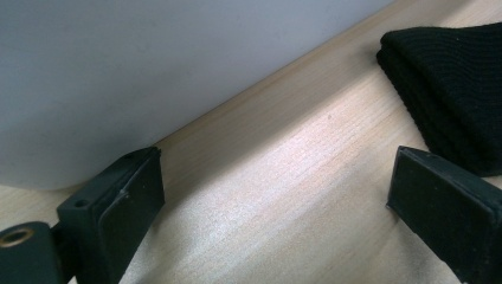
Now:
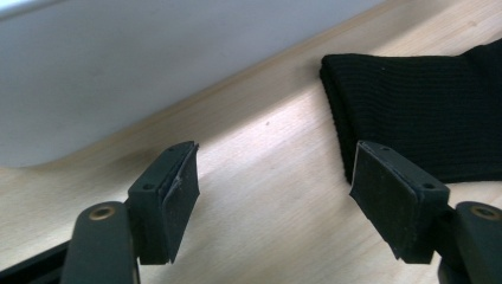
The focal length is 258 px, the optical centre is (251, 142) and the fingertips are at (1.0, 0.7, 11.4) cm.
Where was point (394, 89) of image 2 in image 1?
[473, 62]
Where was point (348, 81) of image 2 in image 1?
[425, 52]
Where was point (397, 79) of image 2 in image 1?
[473, 52]
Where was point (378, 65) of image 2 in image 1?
[451, 36]
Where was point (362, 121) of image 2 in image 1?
[457, 93]
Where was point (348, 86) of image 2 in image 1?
[427, 58]
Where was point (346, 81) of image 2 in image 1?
[422, 53]
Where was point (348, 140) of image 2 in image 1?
[439, 121]
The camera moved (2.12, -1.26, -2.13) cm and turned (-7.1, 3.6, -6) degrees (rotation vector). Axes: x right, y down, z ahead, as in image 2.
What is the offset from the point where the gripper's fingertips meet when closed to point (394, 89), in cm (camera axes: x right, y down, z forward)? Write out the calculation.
Match in image 1: (473, 62)
Lens distortion: small
Corrected for the turn = (473, 62) rotated by (7.1, -3.6, 6) degrees = (463, 54)
Disparity in x = 463 − 394 = 69 px
Pixels from centre = 463 − 251 = 212 px
Depth = (focal length × move right − pixels from centre × move ahead) ÷ disparity = (258 × 2.12 − 212 × (-2.13)) ÷ 69 = (546.96 − (-451.56)) ÷ 69 = 998.52 ÷ 69 = 14.5 cm
Right of the camera = (x − centre x) × depth ÷ focal length = (394 − 251) × 14.5 ÷ 258 = 8.0 cm
Down from the camera = (y − centre y) × depth ÷ focal length = (89 − 142) × 14.5 ÷ 258 = -3.0 cm
From the fingertips = (right, down, depth) − fingertips = (8.0, -3.0, 14.5) − (1.0, 0.7, 11.4) = (7.0, -3.7, 3.1) cm
Would closing now pinch that exact spot? no
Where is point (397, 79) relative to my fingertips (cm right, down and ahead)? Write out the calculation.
Match in image 1: (473, 52)
Lens distortion: small
Corrected for the turn = (473, 52) rotated by (7.1, -3.6, 6) degrees = (465, 44)
Disparity in x = 465 − 397 = 68 px
Pixels from centre = 465 − 251 = 214 px
Depth = (focal length × move right − pixels from centre × move ahead) ÷ disparity = (258 × 2.12 − 214 × (-2.13)) ÷ 68 = (546.96 − (-455.82)) ÷ 68 = 1002.78 ÷ 68 = 14.7 cm
Right of the camera = (x − centre x) × depth ÷ focal length = (397 − 251) × 14.7 ÷ 258 = 8.3 cm
Down from the camera = (y − centre y) × depth ÷ focal length = (79 − 142) × 14.7 ÷ 258 = -3.6 cm
From the fingertips = (right, down, depth) − fingertips = (8.3, -3.6, 14.7) − (1.0, 0.7, 11.4) = (7.3, -4.3, 3.3) cm
Would closing now pinch that exact spot? no
